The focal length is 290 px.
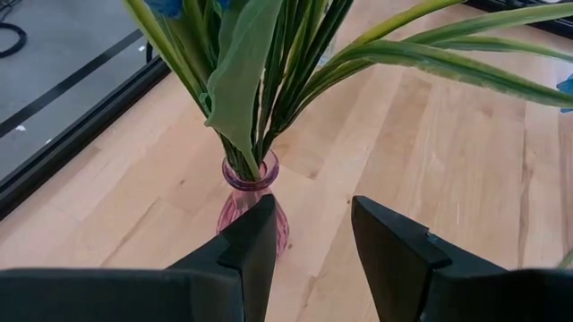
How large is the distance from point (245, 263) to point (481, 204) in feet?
1.216

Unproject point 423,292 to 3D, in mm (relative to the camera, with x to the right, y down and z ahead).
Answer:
(28, 27, 60)

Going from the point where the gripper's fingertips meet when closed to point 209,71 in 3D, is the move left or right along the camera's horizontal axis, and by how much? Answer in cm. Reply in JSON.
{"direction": "left", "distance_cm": 3.6}

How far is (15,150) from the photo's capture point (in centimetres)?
127.2

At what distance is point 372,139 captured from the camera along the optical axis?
1.253 ft

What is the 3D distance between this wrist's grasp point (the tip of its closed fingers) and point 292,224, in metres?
0.206

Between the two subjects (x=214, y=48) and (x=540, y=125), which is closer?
(x=214, y=48)

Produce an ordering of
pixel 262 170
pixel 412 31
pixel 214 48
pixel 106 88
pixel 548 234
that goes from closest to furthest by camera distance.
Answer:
pixel 214 48
pixel 262 170
pixel 548 234
pixel 412 31
pixel 106 88

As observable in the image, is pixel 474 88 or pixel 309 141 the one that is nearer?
pixel 309 141

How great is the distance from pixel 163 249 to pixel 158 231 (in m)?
0.021

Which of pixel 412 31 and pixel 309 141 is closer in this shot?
pixel 309 141

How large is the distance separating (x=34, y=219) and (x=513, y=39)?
768mm

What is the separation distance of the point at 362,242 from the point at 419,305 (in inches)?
1.34

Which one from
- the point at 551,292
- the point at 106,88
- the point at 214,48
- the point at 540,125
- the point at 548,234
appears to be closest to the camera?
the point at 551,292

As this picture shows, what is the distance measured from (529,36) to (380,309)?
0.700 meters

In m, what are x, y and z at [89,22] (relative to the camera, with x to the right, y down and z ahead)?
(-1.232, -0.870, 1.770)

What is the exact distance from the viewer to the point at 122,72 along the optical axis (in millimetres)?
1566

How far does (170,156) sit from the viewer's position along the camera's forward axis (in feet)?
1.120

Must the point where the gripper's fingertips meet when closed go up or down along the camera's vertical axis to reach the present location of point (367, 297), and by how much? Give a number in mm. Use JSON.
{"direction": "down", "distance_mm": 110}

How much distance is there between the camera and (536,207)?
13.67 inches

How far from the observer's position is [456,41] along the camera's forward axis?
10.3 centimetres

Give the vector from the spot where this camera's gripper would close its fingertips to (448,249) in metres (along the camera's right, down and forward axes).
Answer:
(0.026, 0.001, -0.044)

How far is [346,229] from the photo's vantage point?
12.30 inches

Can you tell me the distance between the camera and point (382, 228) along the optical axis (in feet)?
0.258

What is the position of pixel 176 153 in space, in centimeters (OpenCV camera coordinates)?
(-13.3, -1.2, 34.4)

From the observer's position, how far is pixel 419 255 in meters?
0.063

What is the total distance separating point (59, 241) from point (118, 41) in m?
1.814
